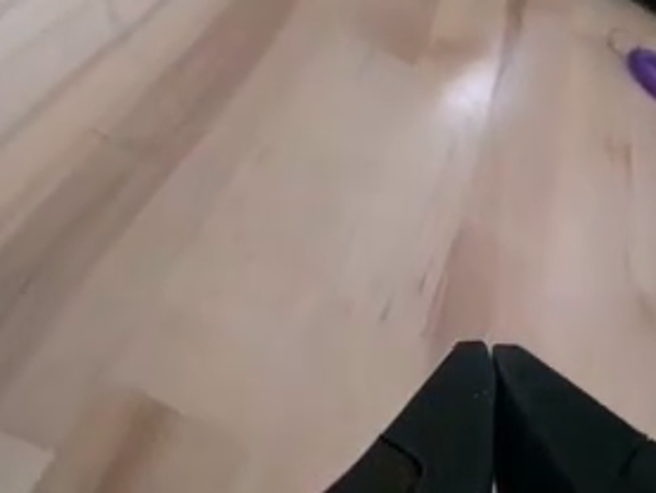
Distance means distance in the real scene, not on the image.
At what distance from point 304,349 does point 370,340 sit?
2.6cm

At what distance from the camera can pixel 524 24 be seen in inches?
19.25

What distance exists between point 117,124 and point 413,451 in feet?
0.81

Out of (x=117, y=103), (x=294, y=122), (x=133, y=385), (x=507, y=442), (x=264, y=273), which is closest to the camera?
(x=507, y=442)

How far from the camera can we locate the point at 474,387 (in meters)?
0.09

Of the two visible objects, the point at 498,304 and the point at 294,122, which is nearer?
the point at 498,304

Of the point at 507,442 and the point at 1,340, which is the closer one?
the point at 507,442

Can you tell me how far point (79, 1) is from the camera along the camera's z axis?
333mm

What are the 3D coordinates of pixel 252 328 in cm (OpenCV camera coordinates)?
(-2.4, 2.7, 25.6)

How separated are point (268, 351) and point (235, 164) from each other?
0.09 metres

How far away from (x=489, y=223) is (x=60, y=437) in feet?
0.66

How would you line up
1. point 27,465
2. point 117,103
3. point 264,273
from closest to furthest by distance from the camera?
point 27,465
point 264,273
point 117,103

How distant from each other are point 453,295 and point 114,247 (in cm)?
12.7

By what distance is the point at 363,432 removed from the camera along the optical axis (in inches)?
9.65

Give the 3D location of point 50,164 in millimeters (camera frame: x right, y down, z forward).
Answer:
(-92, -27, 271)

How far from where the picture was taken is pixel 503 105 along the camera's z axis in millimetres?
411

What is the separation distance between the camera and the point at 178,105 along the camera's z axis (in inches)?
12.38

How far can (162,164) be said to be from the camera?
11.40 inches

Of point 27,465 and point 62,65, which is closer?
point 27,465

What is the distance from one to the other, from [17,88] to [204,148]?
67mm

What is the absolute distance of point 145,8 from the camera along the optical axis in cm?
34.7

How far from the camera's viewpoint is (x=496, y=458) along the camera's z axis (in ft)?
0.28

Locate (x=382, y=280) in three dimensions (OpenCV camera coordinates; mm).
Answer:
(21, 13, 292)
